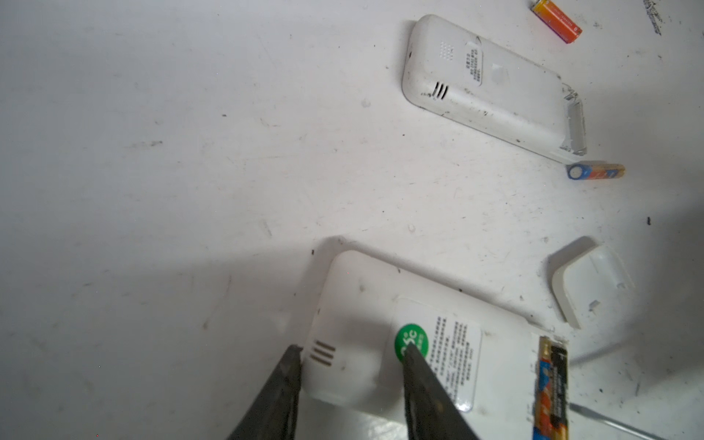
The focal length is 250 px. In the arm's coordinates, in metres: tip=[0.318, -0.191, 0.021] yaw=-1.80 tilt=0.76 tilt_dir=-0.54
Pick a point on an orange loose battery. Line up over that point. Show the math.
Orange loose battery: pixel (556, 21)
Spot straight below the gripper: (348, 357)
Offset right in the image ≈ 0.174 m
Offset up in the image ≈ 0.213 m
Image right, in the arm's axes = (cos(yaw), sin(yaw)) = (cos(-1.80), sin(-1.80)) = (-0.227, -0.974)
Image up, in the arm's axes = (-sin(yaw), cos(yaw)) = (0.974, -0.227)
Move = offset right × image right + offset up × image up = 0.174 × (-0.227, -0.974) + 0.213 × (0.974, -0.227) = (0.168, -0.218) m
Goal = tip + move = (0.318, -0.191) + (0.168, -0.218) = (0.486, -0.409) m
Length of the move = √(0.168² + (-0.218)²) = 0.275 m
Already lined up (within 0.02 m)? 0.275 ≥ 0.02, so no
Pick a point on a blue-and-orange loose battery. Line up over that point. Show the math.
Blue-and-orange loose battery: pixel (596, 171)
Spot straight below the gripper: (348, 357)
Offset right in the image ≈ 0.171 m
Offset up in the image ≈ 0.091 m
Image right, in the arm's axes = (cos(yaw), sin(yaw)) = (cos(-1.80), sin(-1.80)) = (-0.227, -0.974)
Image up, in the arm's axes = (-sin(yaw), cos(yaw)) = (0.974, -0.227)
Move = offset right × image right + offset up × image up = 0.171 × (-0.227, -0.974) + 0.091 × (0.974, -0.227) = (0.050, -0.187) m
Goal = tip + move = (0.318, -0.191) + (0.050, -0.187) = (0.368, -0.378) m
Length of the move = √(0.050² + (-0.187)²) = 0.194 m
Already lined up (within 0.02 m)? 0.194 ≥ 0.02, so no
